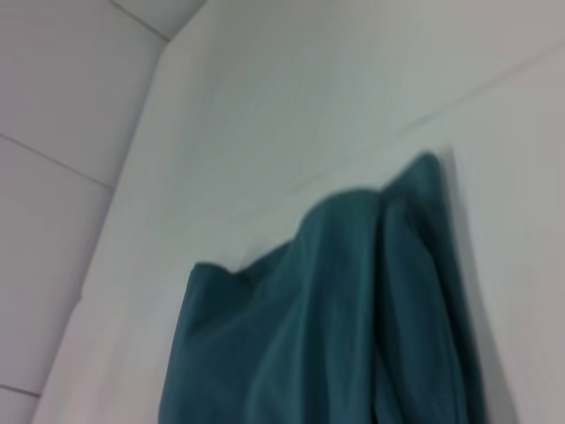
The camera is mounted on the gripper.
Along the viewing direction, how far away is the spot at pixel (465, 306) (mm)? Roughly 310 millimeters.
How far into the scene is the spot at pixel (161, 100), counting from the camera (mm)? Roughly 1061 millimeters.
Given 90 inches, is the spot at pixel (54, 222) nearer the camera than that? Yep.
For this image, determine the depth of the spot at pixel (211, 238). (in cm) Roughly 61.2 centimeters.
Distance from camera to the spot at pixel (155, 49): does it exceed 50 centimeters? Yep.
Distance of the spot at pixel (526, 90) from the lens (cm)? Roughly 34.6 centimeters.
